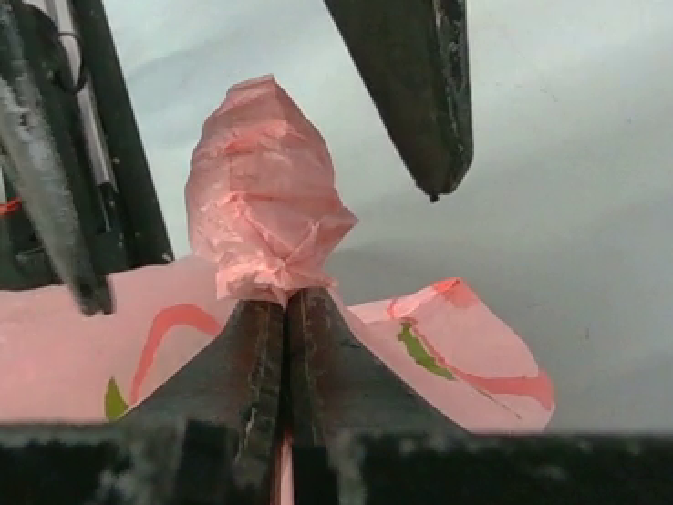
Operator: Do you think point 517,48 or point 571,310 is closer to the camera?
Robot: Point 571,310.
Operator: What's the depth of point 84,11 in this frame?
Robot: 68.5 centimetres.
Operator: I'm trying to figure out if point 137,217 or point 517,485 is closer to the camera. Which?
Robot: Point 517,485.
Operator: As seen in the photo, which lies farther from the camera: point 318,163 or point 507,250?
Robot: Point 507,250.
